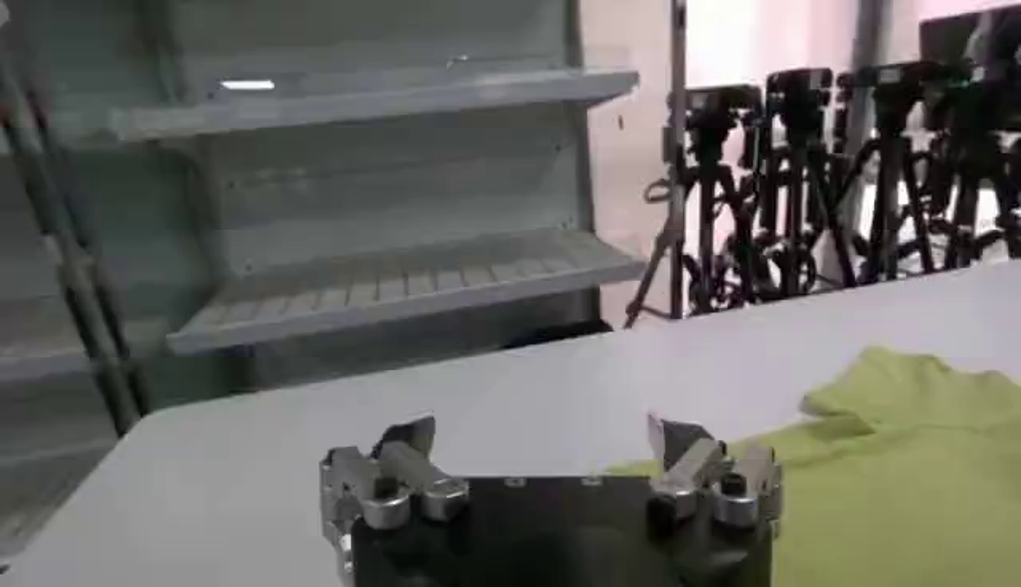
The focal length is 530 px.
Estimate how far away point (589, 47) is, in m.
1.336
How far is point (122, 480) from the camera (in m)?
0.419
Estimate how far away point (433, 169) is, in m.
1.292
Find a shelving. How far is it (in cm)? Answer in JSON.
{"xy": [339, 294], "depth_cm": 106.8}
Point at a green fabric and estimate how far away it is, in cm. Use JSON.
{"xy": [902, 469], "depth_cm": 35.2}
